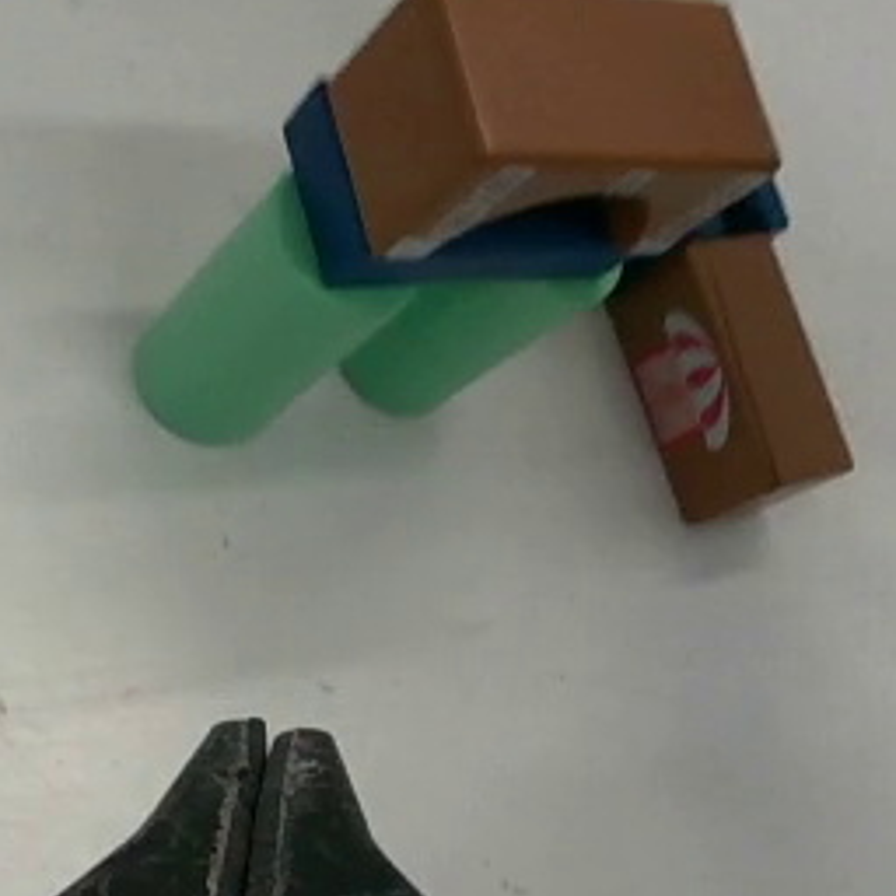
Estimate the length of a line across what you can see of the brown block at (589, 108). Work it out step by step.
Actual size ≈ 6.5 cm
Edge pixels: (338, 116), (758, 104)
Size in pixels = √((758 − 338)² + (116 − 104)²) = 420 px
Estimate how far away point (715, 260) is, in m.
0.312
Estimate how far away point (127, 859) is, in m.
0.103
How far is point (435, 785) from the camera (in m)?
0.277
